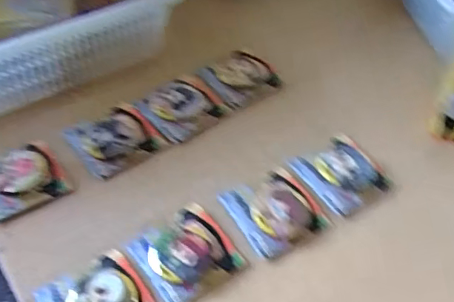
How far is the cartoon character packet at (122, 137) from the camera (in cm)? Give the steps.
Edge pixels: (80, 158), (149, 121)
Real span ≈ 8.7 cm
Span in pixels = √((149 − 80)² + (158 − 121)²) = 78 px
Focal length ≈ 530 px
Depth = focal length × real span ÷ span in pixels = 530 × 8.7 ÷ 78 = 59.1 cm
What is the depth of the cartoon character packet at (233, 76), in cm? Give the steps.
Edge pixels: (195, 72), (281, 84)
Real span ≈ 10.8 cm
Span in pixels = √((281 − 195)² + (84 − 72)²) = 87 px
Depth = focal length × real span ÷ span in pixels = 530 × 10.8 ÷ 87 = 65.8 cm
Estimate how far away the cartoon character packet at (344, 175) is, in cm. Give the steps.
Edge pixels: (294, 157), (349, 215)
Real span ≈ 8.5 cm
Span in pixels = √((349 − 294)² + (215 − 157)²) = 80 px
Depth = focal length × real span ÷ span in pixels = 530 × 8.5 ÷ 80 = 56.3 cm
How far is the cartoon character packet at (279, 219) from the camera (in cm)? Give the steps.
Edge pixels: (231, 189), (278, 256)
Real span ≈ 8.1 cm
Span in pixels = √((278 − 231)² + (256 − 189)²) = 82 px
Depth = focal length × real span ÷ span in pixels = 530 × 8.1 ÷ 82 = 52.4 cm
